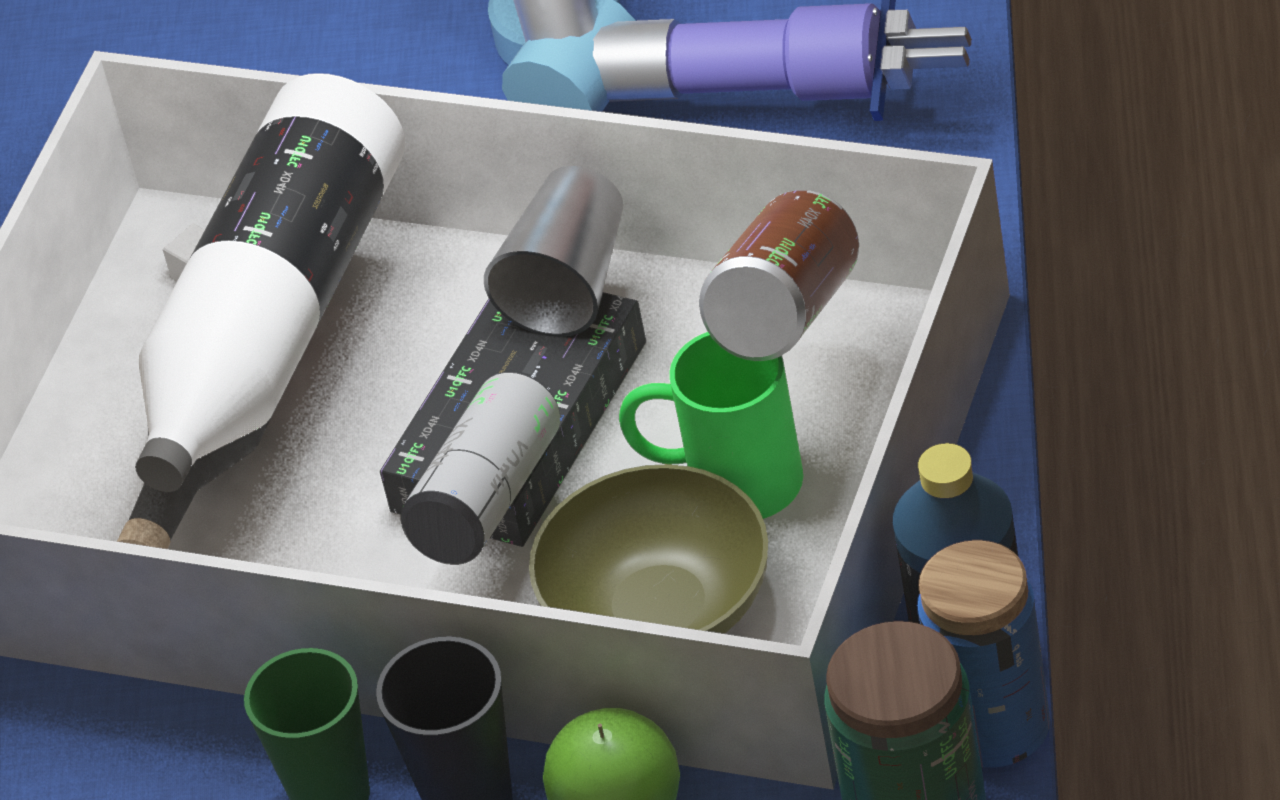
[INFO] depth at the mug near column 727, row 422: 3.08 metres
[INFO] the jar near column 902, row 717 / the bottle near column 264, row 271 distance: 0.53 metres
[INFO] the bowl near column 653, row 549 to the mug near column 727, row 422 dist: 0.10 metres
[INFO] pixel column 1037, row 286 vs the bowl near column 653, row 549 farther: pixel column 1037, row 286
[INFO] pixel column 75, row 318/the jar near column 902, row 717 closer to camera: the jar near column 902, row 717
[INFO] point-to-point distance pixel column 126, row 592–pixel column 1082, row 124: 1.65 metres
